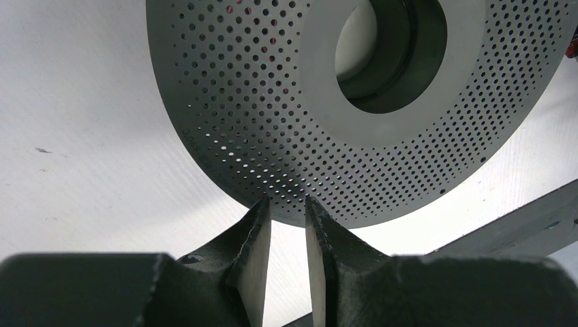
In three-dimensional space, how far apart are point (442, 146) and point (234, 214) in inches?
6.2
Is the distance from the camera to point (527, 230) greater than the distance to point (347, 60)? True or false?
True
I want to know how far point (442, 146) is from the camera. Report lengths in inches.
6.6
Give me the depth of point (170, 239). Report lengths in inches.
8.9
Between point (234, 214) and point (519, 12), what's closest to the camera?
point (519, 12)
Camera distance of point (386, 118) in inches?
5.9
Any idea how far point (170, 239) is from point (527, 230) in inches?
16.5
